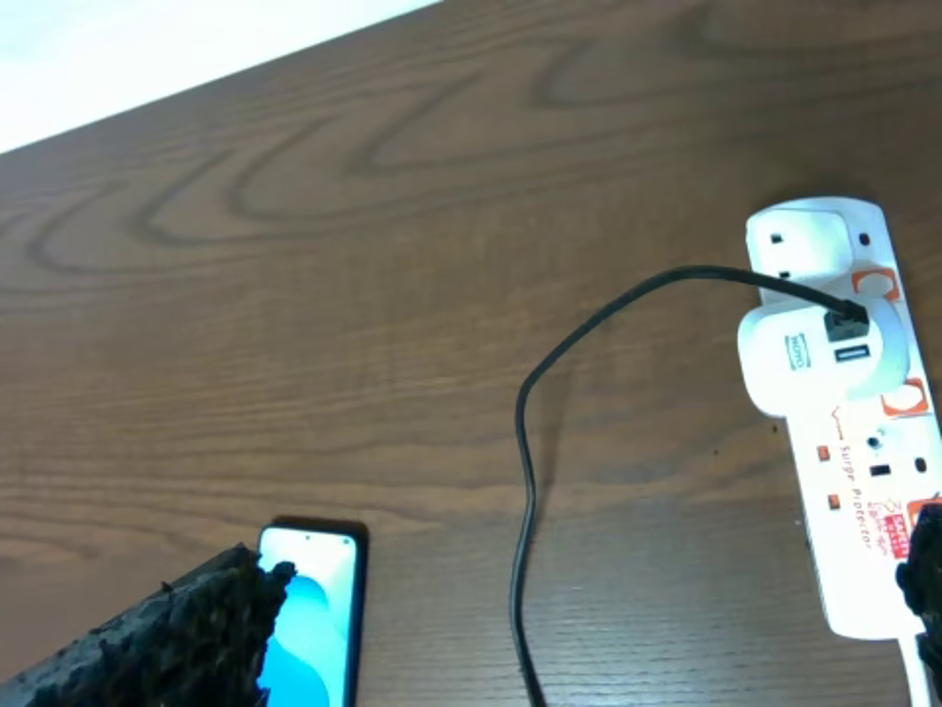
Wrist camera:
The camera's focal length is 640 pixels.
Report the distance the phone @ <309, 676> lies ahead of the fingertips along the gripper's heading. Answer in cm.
18.5 centimetres from the fingertips.

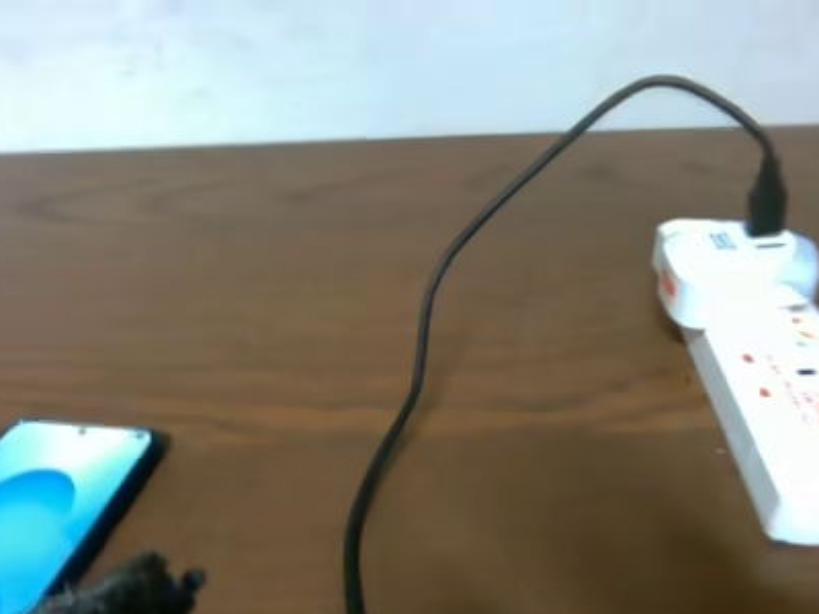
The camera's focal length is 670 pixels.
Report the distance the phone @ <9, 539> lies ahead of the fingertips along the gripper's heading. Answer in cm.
12.9 centimetres from the fingertips.

